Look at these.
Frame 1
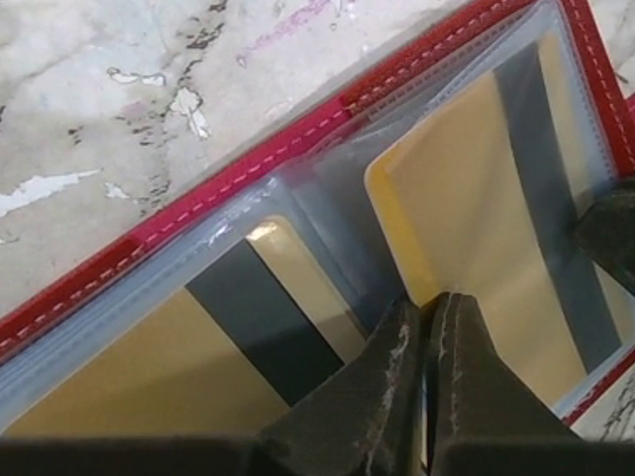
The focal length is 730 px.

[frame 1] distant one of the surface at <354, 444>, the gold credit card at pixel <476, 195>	the gold credit card at pixel <476, 195>
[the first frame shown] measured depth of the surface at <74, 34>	5 inches
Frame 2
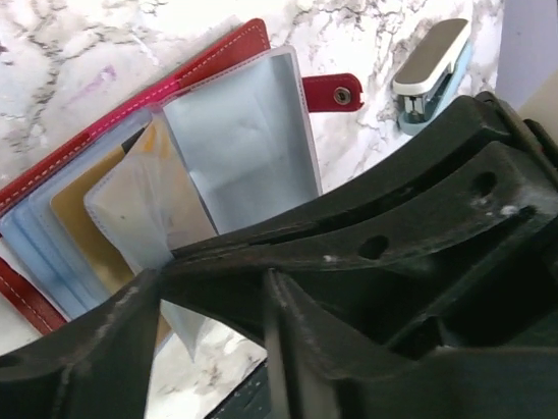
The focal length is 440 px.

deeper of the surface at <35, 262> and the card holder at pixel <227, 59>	the card holder at pixel <227, 59>
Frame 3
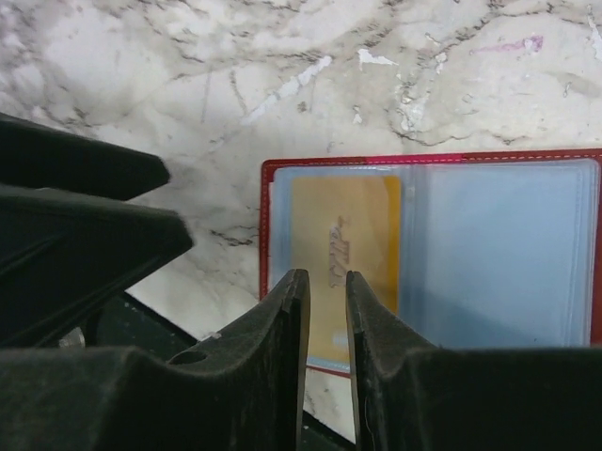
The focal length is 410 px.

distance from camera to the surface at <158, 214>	5 inches
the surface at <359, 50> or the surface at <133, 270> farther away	the surface at <359, 50>
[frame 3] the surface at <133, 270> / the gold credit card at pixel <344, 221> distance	4 inches
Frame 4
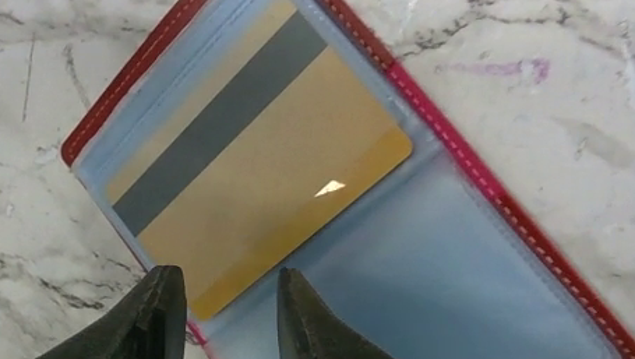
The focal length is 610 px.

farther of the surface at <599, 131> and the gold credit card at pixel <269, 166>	the gold credit card at pixel <269, 166>
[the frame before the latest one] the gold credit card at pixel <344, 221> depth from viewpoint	7 inches
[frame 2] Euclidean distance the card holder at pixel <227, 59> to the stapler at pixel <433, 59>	8 inches
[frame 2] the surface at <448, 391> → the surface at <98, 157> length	6 inches
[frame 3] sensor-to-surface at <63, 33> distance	12 inches
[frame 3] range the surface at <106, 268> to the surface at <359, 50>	5 inches
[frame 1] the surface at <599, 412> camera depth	7 inches
